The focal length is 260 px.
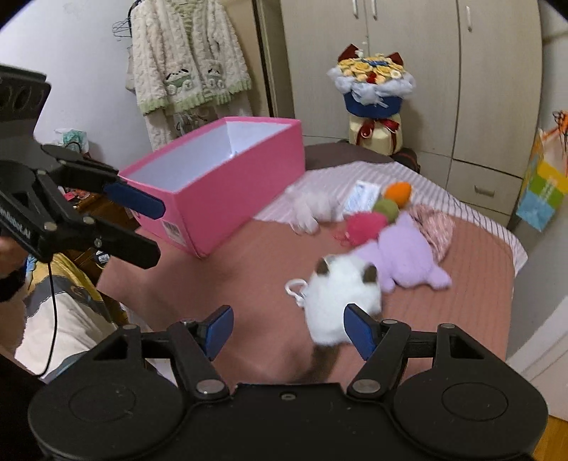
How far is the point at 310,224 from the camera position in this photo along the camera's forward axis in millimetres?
358

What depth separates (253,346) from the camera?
25.3 centimetres

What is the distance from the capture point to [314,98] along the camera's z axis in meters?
0.996

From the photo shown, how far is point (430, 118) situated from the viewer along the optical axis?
2.685 ft

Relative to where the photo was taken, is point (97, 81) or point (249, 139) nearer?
point (249, 139)

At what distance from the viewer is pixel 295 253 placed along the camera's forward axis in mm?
348

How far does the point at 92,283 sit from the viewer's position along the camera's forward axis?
1085mm

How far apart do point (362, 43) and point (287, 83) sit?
54.1 centimetres

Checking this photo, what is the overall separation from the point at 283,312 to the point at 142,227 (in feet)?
1.065

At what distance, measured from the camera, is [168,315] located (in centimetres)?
28.9

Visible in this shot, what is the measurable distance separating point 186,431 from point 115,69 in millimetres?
1804

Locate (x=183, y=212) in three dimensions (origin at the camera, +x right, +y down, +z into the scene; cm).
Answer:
(-12.5, -4.7, 30.0)

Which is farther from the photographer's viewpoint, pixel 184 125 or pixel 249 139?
pixel 184 125

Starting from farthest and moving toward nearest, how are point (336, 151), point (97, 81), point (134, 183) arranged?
point (97, 81) > point (336, 151) > point (134, 183)

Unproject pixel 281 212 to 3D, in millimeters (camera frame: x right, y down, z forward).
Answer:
(-9, -61, 419)

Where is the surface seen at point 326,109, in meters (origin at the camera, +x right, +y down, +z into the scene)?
(0.168, -0.604, 1.006)

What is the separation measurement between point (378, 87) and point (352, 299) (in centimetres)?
69.7

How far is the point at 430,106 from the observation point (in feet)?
2.571

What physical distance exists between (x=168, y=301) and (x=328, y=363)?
206 millimetres

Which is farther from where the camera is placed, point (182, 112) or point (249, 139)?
point (182, 112)

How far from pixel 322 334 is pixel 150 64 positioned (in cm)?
114.0

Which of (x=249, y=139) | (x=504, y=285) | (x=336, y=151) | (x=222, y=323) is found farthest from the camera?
(x=336, y=151)

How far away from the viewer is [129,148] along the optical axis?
1.375m
